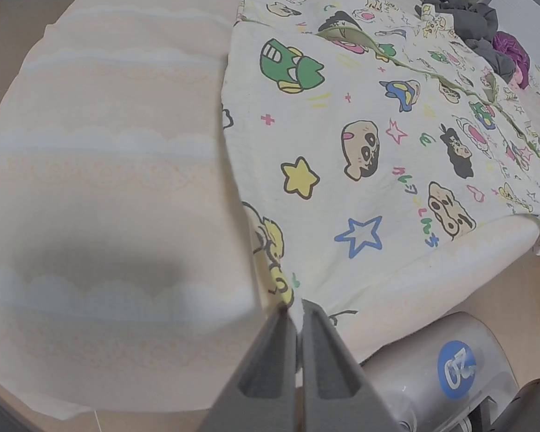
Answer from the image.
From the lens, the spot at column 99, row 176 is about 0.10 m away.
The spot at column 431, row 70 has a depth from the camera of 0.22 m.
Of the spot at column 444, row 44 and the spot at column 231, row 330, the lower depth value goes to the spot at column 231, row 330.
